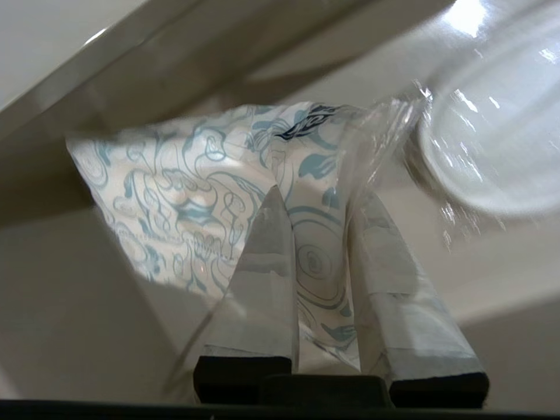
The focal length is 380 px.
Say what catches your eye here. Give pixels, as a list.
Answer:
- tissue pack (184, 198)

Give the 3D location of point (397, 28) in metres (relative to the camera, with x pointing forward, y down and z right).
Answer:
(0.276, -0.133, 0.086)

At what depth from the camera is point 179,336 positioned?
39.5 cm

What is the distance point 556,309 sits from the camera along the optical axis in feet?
0.886

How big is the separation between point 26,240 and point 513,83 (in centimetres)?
37.5

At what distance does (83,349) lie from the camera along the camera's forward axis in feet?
1.035

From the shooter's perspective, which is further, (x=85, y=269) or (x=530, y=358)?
(x=85, y=269)

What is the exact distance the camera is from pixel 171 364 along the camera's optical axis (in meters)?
0.388

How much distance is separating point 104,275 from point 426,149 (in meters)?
0.306

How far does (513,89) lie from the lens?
0.233 meters

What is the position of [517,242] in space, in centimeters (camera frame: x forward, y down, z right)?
(28.5, 2.5, 18.1)

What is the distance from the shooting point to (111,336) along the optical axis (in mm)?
343

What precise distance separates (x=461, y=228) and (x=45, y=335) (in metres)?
0.334

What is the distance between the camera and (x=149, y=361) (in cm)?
36.7

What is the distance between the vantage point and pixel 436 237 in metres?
0.296

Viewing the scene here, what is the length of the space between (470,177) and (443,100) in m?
0.054
